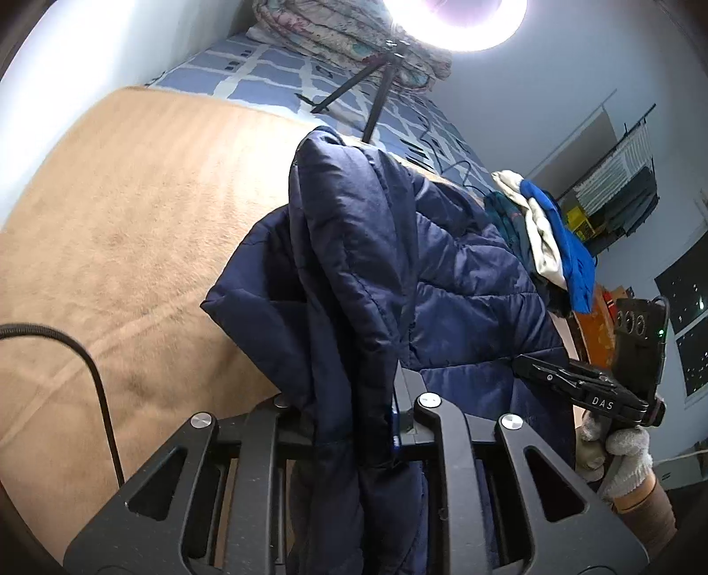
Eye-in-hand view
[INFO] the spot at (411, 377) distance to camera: 91 millimeters
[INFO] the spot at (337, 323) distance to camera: 85 millimeters
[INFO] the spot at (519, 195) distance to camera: 440 millimeters
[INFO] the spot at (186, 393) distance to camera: 128 millimeters
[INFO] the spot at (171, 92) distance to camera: 238 millimeters
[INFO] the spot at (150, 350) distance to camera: 128 millimeters
